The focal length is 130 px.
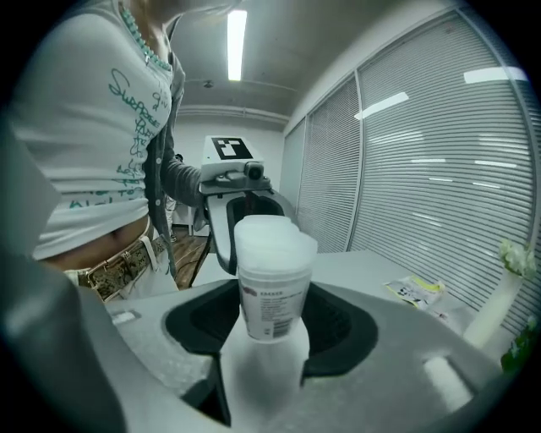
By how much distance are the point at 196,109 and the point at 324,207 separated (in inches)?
123.50

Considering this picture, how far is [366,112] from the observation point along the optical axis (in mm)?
762

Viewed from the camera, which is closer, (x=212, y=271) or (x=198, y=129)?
(x=212, y=271)

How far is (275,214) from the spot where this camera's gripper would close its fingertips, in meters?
0.087

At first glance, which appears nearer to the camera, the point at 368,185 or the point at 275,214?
the point at 275,214

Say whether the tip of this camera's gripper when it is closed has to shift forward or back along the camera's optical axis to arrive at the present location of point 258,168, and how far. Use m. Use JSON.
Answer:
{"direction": "forward", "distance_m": 0.064}

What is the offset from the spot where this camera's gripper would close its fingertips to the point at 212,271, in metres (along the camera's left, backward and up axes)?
(0.212, -0.321, -0.149)

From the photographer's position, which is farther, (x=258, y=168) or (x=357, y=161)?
(x=357, y=161)

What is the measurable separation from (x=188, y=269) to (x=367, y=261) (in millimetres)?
1848

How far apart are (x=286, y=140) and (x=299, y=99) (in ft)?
3.094

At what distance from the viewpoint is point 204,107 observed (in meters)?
2.014

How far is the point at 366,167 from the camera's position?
85.5 cm

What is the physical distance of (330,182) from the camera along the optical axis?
1.290 meters

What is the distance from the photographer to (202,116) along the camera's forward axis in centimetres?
241.9

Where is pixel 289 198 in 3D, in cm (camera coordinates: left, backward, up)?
(-33.8, -244.2, 34.7)

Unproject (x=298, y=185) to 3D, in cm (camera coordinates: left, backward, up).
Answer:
(-44.3, -206.3, 50.8)

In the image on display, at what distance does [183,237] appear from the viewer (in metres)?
2.314

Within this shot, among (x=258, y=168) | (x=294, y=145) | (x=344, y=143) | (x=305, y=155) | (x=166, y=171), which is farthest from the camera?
(x=294, y=145)

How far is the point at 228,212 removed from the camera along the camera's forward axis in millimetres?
139

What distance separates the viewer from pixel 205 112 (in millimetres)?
2109

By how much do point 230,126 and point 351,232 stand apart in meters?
3.301

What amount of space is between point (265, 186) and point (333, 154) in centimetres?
141.0

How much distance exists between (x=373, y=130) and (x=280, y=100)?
115.59 inches

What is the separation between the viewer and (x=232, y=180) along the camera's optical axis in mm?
160

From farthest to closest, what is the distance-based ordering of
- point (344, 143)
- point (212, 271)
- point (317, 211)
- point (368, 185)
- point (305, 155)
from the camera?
point (305, 155) > point (317, 211) > point (344, 143) > point (368, 185) > point (212, 271)

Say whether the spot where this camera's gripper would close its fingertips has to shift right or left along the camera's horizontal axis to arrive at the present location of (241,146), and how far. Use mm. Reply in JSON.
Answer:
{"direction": "left", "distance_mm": 41}

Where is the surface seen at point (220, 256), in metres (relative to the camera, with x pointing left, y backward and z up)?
(0.046, -0.107, -0.036)
